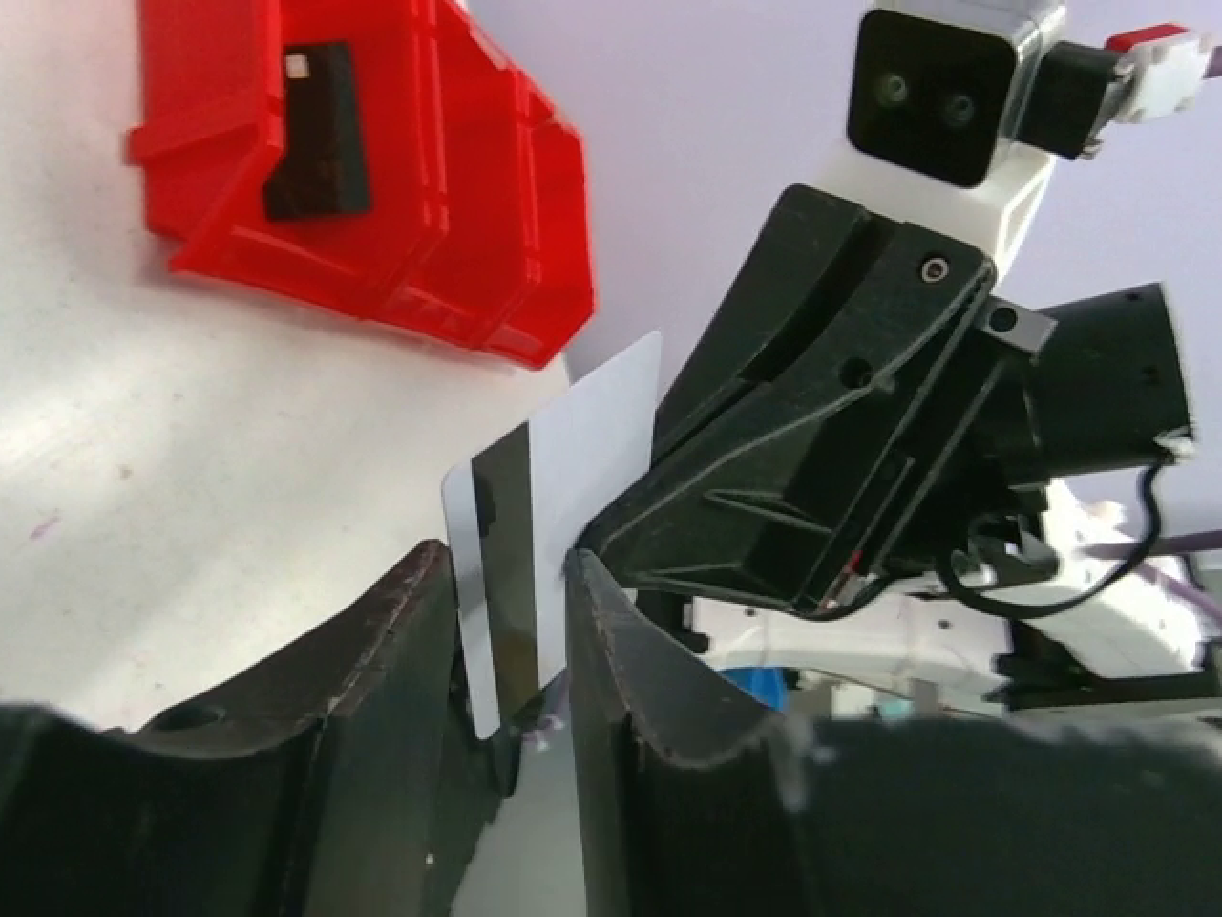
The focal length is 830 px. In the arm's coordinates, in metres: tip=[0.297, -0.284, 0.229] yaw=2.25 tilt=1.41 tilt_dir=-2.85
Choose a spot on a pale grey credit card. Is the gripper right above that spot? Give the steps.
Pale grey credit card: pixel (535, 486)
Where the gripper would land: (494, 563)
Gap right in the image ≈ -0.002 m
Gap up in the image ≈ 0.013 m
Image right, in the arm's axes = (cos(yaw), sin(yaw)) = (cos(2.25), sin(2.25)) = (-0.628, 0.778)
Image up, in the arm's axes = (-sin(yaw), cos(yaw)) = (-0.778, -0.628)
Move = gap right × image right + gap up × image up = -0.002 × (-0.628, 0.778) + 0.013 × (-0.778, -0.628) = (-0.009, -0.010) m
Target = tip + move = (0.297, -0.284) + (-0.009, -0.010) = (0.288, -0.294) m
Distance to move = √((-0.009)² + (-0.010)²) = 0.013 m
Lined up (within 0.02 m)? 0.013 < 0.02, so yes
